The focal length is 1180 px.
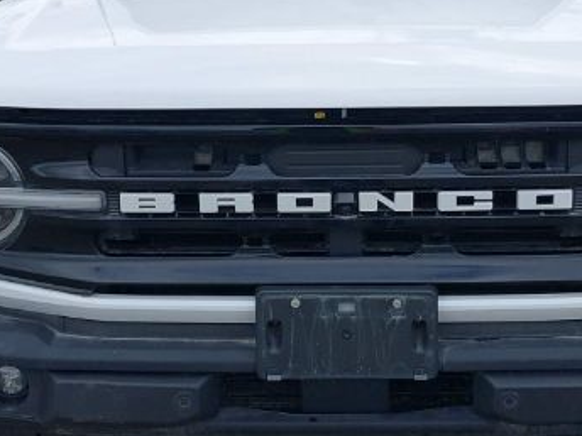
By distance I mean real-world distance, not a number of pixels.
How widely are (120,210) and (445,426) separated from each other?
828mm

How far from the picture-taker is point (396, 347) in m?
2.42

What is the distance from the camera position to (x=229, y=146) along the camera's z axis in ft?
8.13

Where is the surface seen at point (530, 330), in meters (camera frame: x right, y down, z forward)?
(0.51, 0.24, 2.51)

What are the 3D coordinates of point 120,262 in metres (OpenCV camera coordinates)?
(-0.36, 0.09, 2.53)

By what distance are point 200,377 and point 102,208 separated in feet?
1.36

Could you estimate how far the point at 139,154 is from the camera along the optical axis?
99.0 inches

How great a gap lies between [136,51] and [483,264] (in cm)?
89

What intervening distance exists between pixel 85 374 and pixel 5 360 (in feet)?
0.55

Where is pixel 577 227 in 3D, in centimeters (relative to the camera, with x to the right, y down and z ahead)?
(62, 2, 253)

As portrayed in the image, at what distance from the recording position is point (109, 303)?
252cm

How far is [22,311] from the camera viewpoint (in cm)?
259

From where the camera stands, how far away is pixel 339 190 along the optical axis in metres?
2.48

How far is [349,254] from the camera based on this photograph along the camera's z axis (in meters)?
2.52

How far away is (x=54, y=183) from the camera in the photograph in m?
2.52

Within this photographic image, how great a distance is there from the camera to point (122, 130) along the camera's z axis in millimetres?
2451

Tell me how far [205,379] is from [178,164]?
1.50ft

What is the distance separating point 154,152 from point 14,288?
0.43 metres
